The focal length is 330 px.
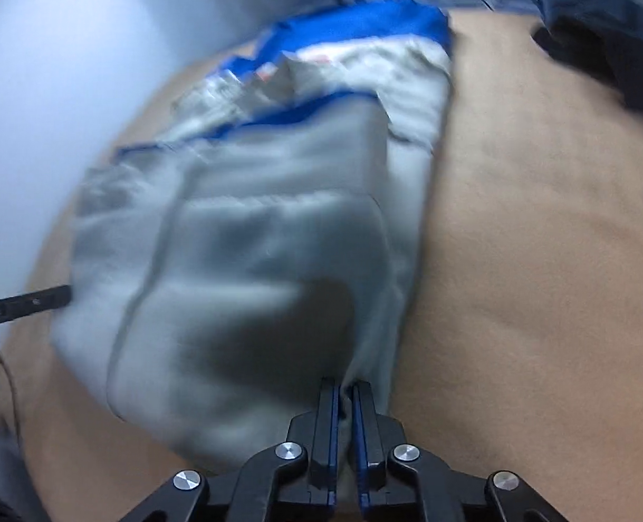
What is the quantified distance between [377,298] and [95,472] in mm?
212

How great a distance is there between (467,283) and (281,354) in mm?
84

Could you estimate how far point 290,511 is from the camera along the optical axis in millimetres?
58

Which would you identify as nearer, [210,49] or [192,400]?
[192,400]

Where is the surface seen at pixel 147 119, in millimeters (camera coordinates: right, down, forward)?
(-293, -248, 459)

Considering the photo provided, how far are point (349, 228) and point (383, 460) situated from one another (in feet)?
0.26

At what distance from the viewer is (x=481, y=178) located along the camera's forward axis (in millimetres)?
162

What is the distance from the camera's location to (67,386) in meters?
0.19

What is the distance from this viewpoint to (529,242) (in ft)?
0.43

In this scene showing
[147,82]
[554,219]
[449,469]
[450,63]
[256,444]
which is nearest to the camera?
[449,469]

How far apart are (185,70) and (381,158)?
67.4 cm

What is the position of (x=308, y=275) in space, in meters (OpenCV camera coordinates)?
(-0.005, 0.005, 0.117)

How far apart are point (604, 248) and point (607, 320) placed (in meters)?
0.04

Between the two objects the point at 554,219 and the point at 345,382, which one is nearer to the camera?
the point at 345,382

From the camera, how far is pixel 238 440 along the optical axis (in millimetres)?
108

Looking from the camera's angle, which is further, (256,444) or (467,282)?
(467,282)

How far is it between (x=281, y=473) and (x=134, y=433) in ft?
0.46

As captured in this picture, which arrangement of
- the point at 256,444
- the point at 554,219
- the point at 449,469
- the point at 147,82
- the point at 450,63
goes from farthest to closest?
the point at 147,82 → the point at 450,63 → the point at 554,219 → the point at 256,444 → the point at 449,469

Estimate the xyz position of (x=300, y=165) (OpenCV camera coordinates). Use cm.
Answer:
(-1.0, -4.5, 14.8)

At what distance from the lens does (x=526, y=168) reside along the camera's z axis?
15.6cm

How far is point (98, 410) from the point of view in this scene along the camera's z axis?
167 mm

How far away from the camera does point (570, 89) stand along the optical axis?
18.8 centimetres

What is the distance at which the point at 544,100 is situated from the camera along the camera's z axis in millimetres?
186
